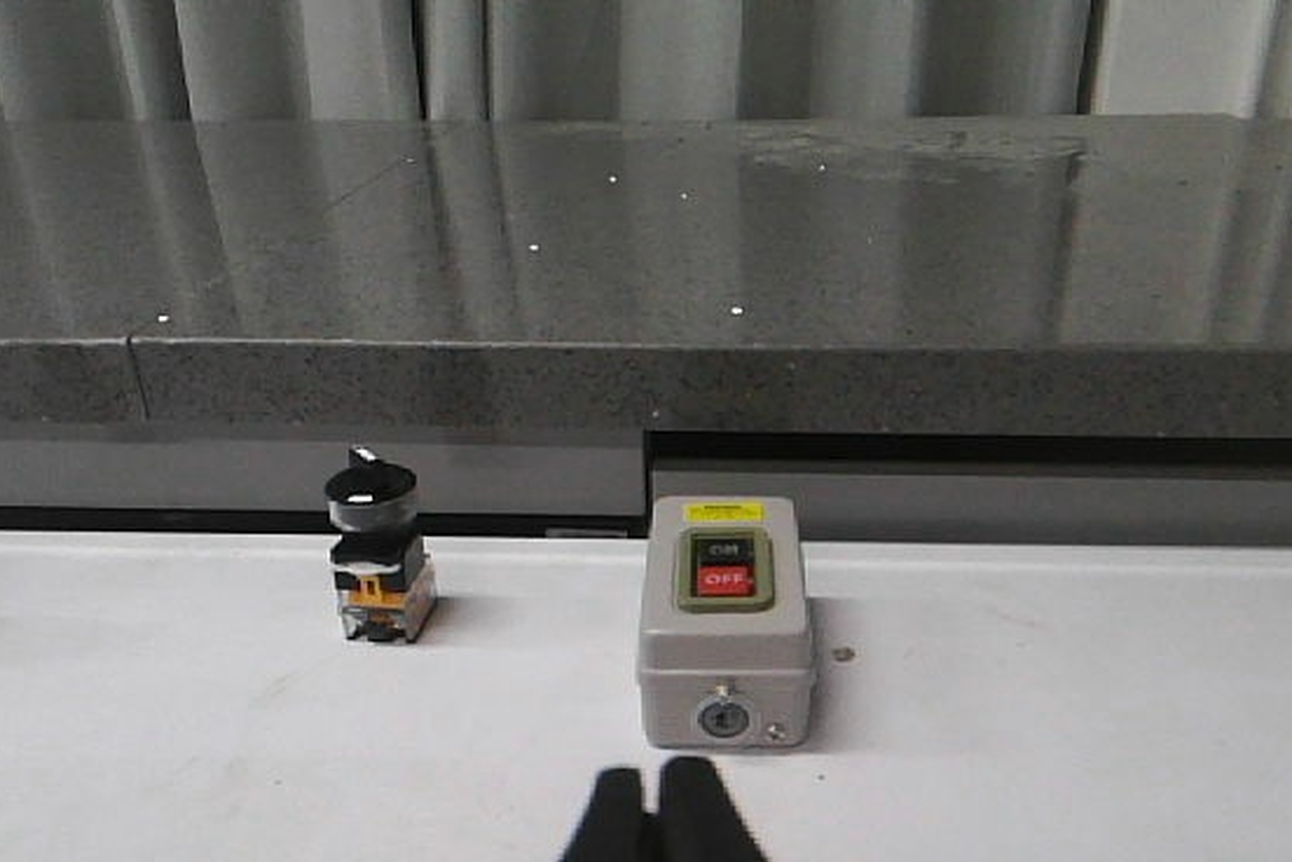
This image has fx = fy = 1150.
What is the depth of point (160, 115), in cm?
106.3
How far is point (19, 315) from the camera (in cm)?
52.6
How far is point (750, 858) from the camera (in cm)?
9.2
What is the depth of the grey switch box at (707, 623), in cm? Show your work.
Physical size ≈ 5.4 cm
Edges: (642, 623), (808, 623)
Size in pixels = 808 − 642 = 166 px
Distance from the camera = focal length × physical size / size in pixels = 1150 × 5.4 / 166 = 37.4 cm
